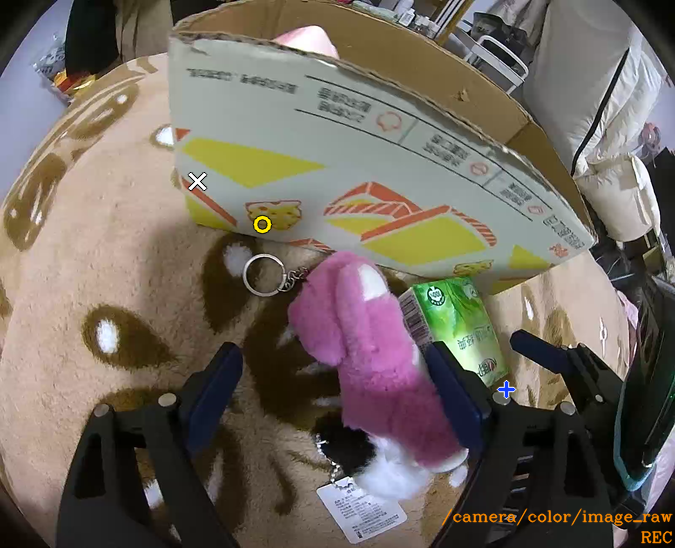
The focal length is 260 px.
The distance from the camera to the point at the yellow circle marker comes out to thirteen centimetres.
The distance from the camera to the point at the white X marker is ten centimetres.
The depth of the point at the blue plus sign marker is eighteen centimetres.
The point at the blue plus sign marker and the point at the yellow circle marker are twenty-four centimetres apart.
